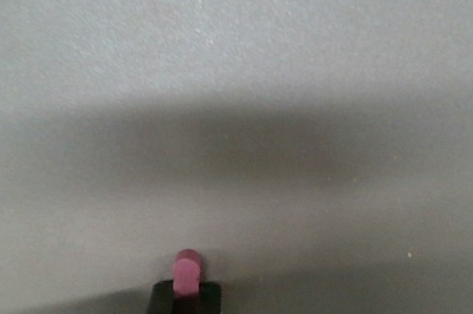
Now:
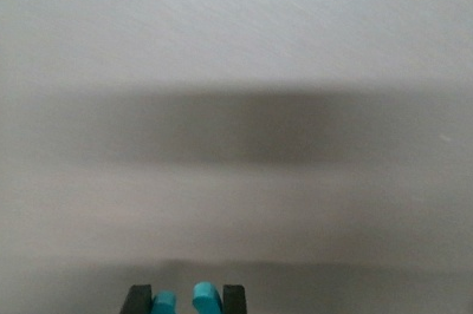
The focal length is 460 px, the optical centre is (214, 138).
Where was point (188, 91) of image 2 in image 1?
[127, 249]
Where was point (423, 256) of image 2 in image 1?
out of view
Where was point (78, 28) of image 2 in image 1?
out of view
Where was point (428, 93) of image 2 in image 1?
[384, 215]
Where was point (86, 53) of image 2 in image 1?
[11, 224]
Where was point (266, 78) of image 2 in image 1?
[208, 224]
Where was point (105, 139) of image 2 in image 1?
[46, 312]
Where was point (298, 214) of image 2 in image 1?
out of view
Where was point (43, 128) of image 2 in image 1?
out of view
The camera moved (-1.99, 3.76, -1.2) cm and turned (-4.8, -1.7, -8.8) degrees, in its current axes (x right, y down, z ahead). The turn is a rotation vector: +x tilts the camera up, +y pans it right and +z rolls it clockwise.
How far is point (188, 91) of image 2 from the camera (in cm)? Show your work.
Match in image 1: (127, 249)
Lens distortion: small
With the camera's turn undone = (127, 249) rotated by (4.8, 1.7, 8.8) degrees = (130, 195)
Parallax in y = 195 - 91 = 104 px
Pixels from centre = 195 - 138 = 57 px
Depth = (focal length · move down - pixels from centre · move ahead) / parallax = (460 · 3.76 - 57 · (-1.2)) / 104 = (1729.6 - (-68.4)) / 104 = 1798 / 104 = 17.3 cm
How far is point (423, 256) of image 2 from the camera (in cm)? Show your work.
Match in image 1: out of view, so can't triangulate
Depth by eye ≈ 17.6 cm
